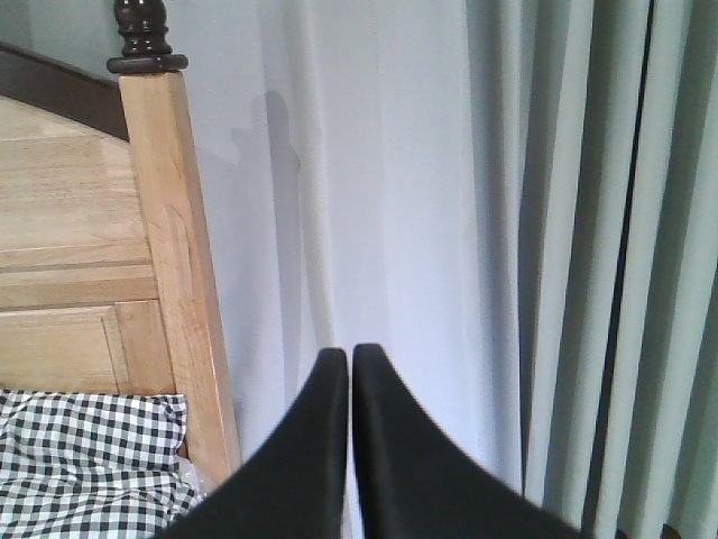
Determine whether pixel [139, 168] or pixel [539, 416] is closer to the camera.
pixel [139, 168]

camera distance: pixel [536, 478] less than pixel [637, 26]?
nope

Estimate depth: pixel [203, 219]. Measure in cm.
75.2 cm

